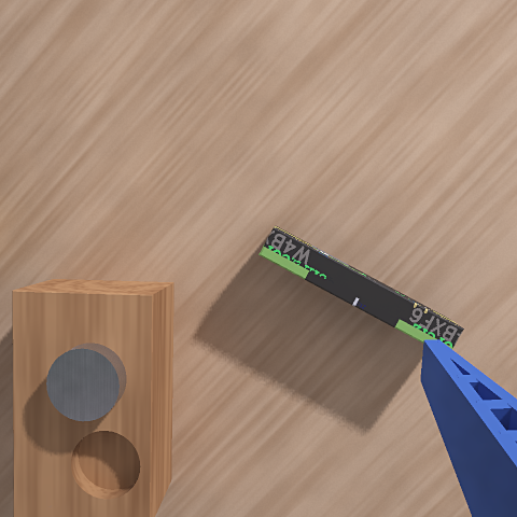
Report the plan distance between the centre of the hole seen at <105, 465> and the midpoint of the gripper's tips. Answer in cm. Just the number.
10.6

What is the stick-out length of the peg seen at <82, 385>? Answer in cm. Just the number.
1.2

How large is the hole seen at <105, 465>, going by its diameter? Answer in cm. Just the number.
3.3

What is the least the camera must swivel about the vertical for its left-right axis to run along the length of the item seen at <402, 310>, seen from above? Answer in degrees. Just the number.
28

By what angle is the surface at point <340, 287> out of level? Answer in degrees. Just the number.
0

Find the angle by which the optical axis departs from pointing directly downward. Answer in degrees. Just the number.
5

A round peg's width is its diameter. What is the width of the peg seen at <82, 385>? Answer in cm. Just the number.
3.3

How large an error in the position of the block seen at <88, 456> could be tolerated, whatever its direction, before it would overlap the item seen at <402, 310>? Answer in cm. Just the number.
5.0

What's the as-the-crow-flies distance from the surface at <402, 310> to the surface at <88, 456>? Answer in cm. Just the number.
16.7

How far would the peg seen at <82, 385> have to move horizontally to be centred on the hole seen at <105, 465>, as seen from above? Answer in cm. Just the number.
4.2

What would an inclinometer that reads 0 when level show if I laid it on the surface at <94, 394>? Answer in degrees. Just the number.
0

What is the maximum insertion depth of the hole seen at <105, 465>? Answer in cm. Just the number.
1.0

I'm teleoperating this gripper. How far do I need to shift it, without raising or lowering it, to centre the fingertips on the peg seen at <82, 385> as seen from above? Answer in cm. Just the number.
8.3

